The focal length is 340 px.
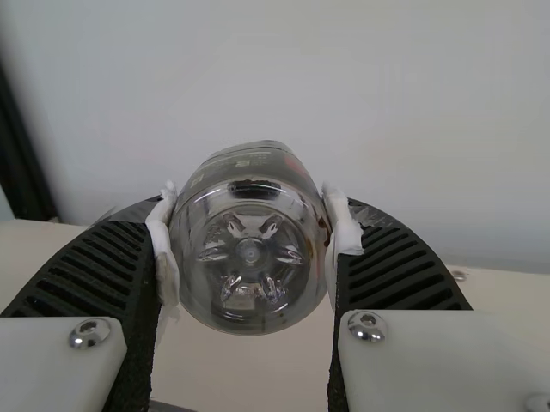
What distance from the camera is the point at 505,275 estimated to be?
1.040 ft

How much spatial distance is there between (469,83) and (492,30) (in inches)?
1.77

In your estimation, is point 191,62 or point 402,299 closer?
point 402,299

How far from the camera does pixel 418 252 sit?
0.288ft

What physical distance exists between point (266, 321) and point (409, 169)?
0.968 feet

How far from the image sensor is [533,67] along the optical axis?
11.63 inches

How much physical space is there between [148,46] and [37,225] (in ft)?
0.93

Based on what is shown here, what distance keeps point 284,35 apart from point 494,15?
0.609 ft

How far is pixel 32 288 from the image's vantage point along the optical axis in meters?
0.07

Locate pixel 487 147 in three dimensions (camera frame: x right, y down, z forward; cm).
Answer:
(20.9, -5.8, 33.0)

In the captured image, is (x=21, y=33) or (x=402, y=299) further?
(x=21, y=33)

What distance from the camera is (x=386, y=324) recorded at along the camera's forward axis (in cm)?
6.4

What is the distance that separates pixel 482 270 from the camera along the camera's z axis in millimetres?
325

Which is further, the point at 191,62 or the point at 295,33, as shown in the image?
the point at 191,62

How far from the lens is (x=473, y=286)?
30.7 centimetres

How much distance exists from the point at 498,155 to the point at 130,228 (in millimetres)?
356

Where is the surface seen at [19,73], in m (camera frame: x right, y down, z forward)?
(-0.326, -0.169, 0.425)

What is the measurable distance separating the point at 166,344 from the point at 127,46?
31.9cm

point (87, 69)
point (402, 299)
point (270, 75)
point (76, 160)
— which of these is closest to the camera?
point (402, 299)

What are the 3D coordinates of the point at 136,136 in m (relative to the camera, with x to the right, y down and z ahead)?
(-0.174, -0.087, 0.420)

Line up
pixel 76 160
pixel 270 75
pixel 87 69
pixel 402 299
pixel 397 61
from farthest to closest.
pixel 76 160 → pixel 87 69 → pixel 270 75 → pixel 397 61 → pixel 402 299

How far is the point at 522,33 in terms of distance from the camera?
0.29 m

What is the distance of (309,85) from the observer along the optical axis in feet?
1.14
